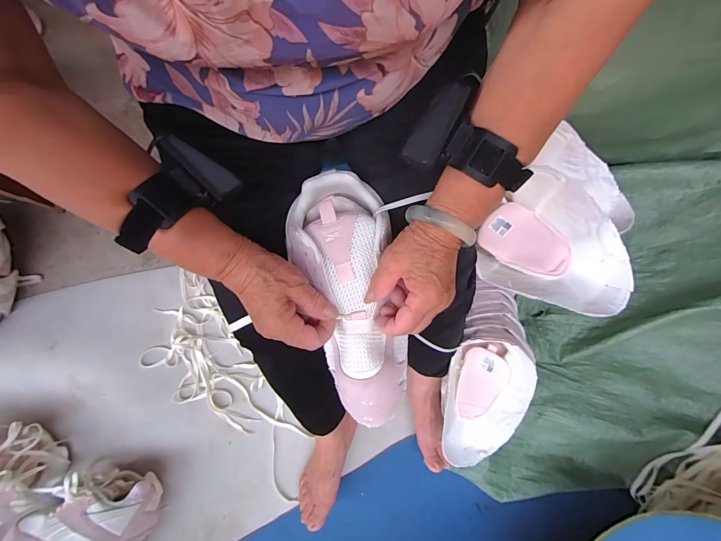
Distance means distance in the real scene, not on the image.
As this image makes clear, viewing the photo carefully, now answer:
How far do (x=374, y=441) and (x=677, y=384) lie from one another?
571 millimetres

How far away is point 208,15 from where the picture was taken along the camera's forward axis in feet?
0.613

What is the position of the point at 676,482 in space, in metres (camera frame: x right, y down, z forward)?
(0.553, 0.371, 0.594)

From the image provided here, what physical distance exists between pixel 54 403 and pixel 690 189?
1.278m

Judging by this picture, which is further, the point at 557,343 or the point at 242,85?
the point at 557,343

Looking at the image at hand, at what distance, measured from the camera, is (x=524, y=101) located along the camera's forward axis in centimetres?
24.1

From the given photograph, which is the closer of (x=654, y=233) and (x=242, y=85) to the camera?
(x=242, y=85)

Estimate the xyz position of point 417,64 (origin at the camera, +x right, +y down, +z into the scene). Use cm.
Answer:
(5.0, -18.3, 30.2)

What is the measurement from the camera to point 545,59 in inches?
8.99

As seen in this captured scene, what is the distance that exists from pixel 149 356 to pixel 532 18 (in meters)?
0.771

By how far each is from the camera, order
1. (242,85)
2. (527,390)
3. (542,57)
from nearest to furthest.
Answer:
(542,57) < (242,85) < (527,390)

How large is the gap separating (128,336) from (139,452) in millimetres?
226

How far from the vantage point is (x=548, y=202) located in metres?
0.463

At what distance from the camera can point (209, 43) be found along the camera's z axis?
0.206 meters

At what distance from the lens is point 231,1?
18.5 centimetres

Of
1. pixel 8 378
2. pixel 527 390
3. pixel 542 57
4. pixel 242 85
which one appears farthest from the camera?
pixel 8 378

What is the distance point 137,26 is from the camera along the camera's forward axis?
7.61 inches

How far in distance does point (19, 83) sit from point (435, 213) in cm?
29.5

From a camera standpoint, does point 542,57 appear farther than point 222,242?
No

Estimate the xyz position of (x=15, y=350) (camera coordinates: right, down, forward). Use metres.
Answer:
(-0.643, 0.149, 0.633)

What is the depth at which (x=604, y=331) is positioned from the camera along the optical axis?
0.659 meters

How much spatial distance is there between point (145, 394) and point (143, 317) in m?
0.151

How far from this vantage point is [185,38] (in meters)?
0.202
